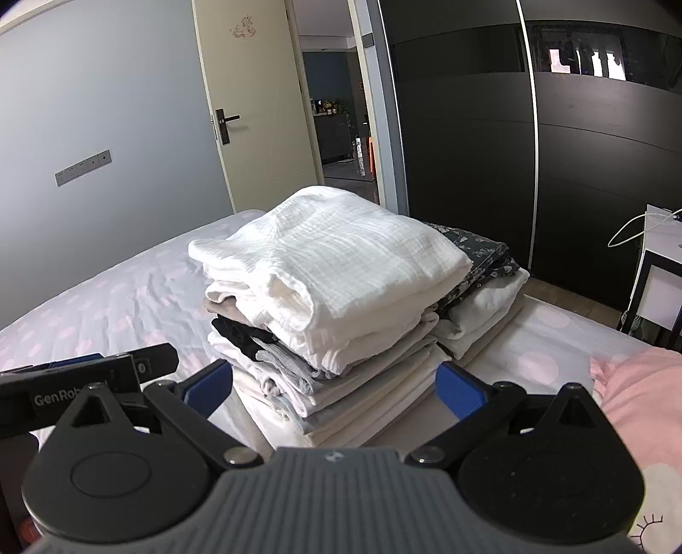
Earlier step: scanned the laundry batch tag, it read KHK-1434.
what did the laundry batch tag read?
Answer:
The laundry batch tag read KHK-1434.
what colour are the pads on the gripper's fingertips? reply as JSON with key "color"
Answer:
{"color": "blue"}
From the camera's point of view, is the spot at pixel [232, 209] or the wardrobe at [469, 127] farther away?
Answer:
the spot at pixel [232, 209]
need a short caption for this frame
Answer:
Gripper facing folded laundry on a bed
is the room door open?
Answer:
Yes, it's open
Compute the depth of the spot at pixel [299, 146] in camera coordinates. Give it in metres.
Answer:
about 2.26 metres
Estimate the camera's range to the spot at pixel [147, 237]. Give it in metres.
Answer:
about 1.85 metres
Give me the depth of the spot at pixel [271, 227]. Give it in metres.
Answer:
about 0.39 metres
